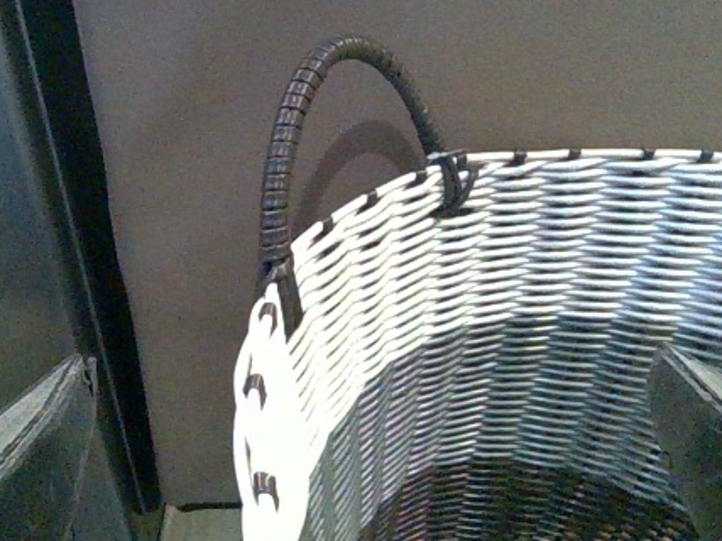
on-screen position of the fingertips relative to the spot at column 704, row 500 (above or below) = above
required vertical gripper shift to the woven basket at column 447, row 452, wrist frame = down: 32.7 centimetres
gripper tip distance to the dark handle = 22.0 centimetres
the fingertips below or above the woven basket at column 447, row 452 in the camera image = above
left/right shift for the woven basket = right: 9.9 centimetres
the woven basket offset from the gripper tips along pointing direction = 26.4 centimetres
